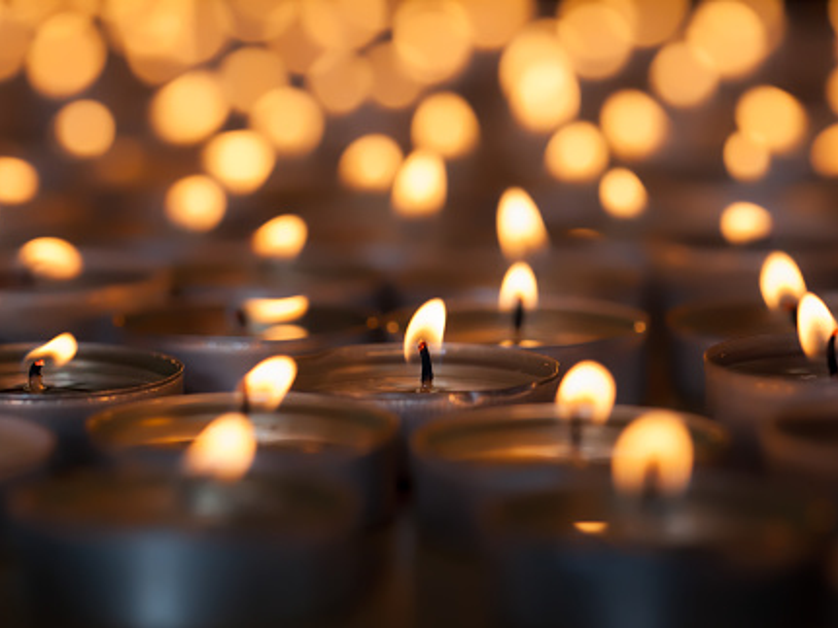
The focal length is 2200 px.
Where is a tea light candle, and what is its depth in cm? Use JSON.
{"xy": [275, 436], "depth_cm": 28.5}
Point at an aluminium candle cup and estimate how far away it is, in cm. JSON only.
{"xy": [185, 551], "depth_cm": 23.3}
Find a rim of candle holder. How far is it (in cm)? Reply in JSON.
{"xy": [230, 401], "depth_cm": 28.4}
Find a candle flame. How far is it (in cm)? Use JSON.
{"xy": [652, 455], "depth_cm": 24.9}
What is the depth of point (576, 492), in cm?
24.9
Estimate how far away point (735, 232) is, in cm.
40.4
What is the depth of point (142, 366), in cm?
30.5
